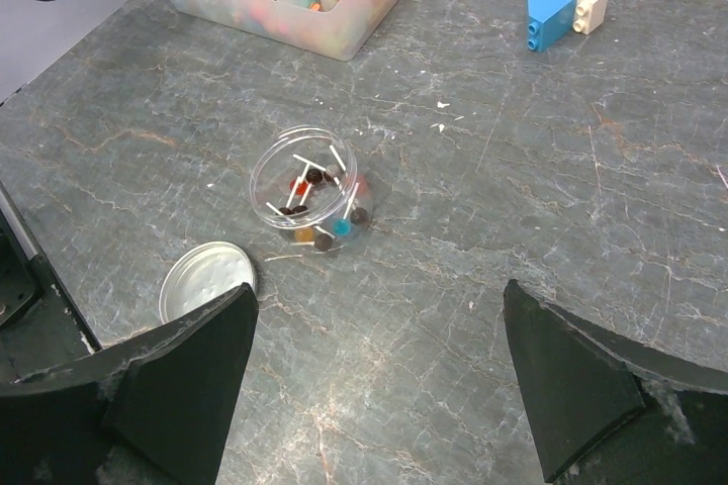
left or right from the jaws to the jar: left
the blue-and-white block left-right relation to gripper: right
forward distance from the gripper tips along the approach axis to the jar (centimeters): 19.1
